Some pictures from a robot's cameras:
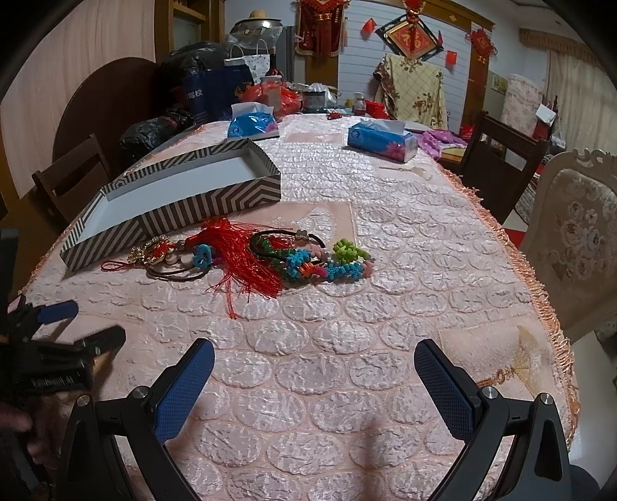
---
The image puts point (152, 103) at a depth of 94.7 centimetres.
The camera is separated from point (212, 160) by 40.4 centimetres.
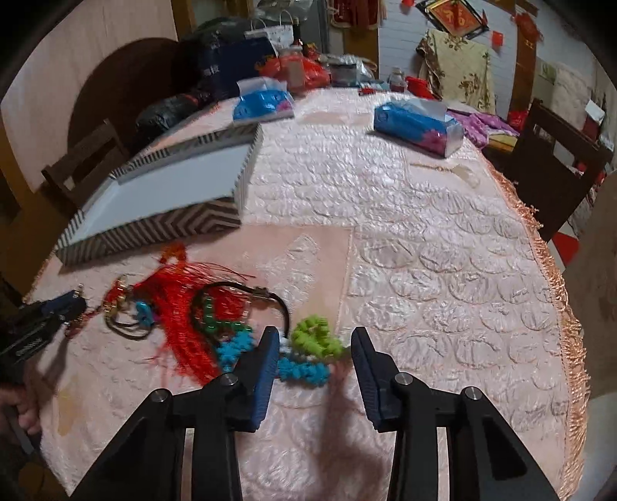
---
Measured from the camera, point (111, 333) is 15.5 centimetres away.
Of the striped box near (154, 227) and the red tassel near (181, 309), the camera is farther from the striped box.
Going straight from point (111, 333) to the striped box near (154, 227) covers 11.0 centimetres.
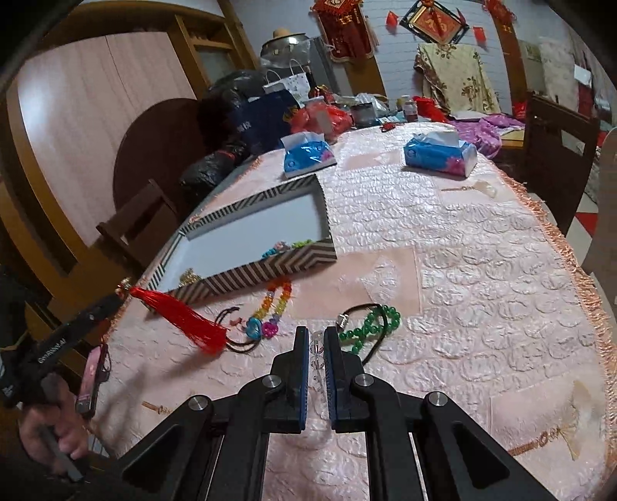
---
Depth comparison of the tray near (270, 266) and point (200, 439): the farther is the tray near (270, 266).
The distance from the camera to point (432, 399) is 6.2 centimetres.
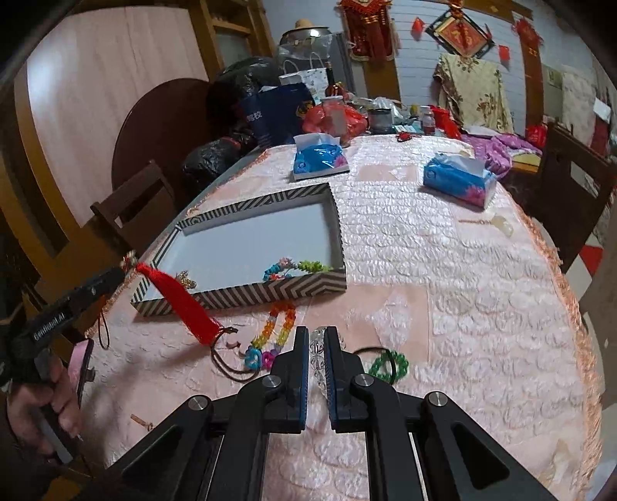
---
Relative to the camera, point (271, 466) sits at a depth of 15.1 centimetres.
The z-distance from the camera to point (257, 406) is 6.4 centimetres.
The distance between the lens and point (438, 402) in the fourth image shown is 6.0 centimetres.
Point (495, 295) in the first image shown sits 18.3 centimetres from the camera.
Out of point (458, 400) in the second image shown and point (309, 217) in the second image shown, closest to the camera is point (458, 400) in the second image shown.
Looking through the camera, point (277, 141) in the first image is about 49.5 centimetres away.
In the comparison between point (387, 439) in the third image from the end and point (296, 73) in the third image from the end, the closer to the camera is point (387, 439) in the third image from the end.
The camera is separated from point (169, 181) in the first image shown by 37.2 centimetres.
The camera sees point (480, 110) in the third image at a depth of 169.7 centimetres.
